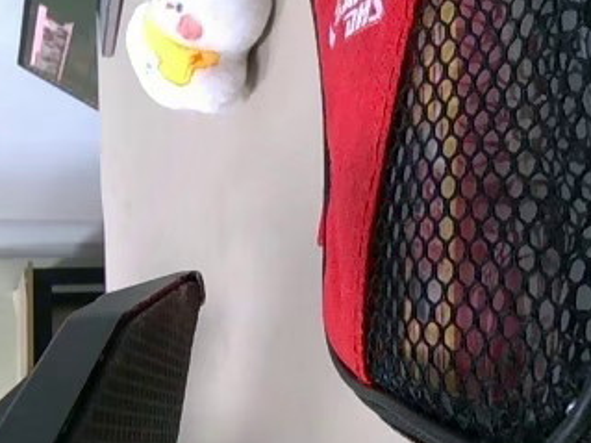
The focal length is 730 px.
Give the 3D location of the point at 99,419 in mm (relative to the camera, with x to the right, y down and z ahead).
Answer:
(-18, 19, 70)

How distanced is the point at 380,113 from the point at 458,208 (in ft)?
0.106

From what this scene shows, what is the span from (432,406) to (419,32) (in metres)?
0.066

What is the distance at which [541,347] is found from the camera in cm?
9.5

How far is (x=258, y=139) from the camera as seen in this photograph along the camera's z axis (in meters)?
0.305

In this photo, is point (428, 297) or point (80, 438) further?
point (428, 297)

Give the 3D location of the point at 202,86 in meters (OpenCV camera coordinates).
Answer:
(-0.037, -0.055, 0.299)

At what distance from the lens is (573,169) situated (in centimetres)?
9.0

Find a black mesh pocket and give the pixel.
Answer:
[519,117]

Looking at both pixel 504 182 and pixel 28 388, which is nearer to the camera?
pixel 28 388

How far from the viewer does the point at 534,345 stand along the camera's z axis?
96 millimetres

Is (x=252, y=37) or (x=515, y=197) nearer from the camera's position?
(x=515, y=197)

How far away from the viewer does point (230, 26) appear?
284 mm

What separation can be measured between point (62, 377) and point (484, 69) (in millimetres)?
76

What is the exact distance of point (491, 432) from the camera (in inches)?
4.12

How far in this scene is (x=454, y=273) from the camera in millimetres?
118

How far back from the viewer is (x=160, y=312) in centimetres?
8.9
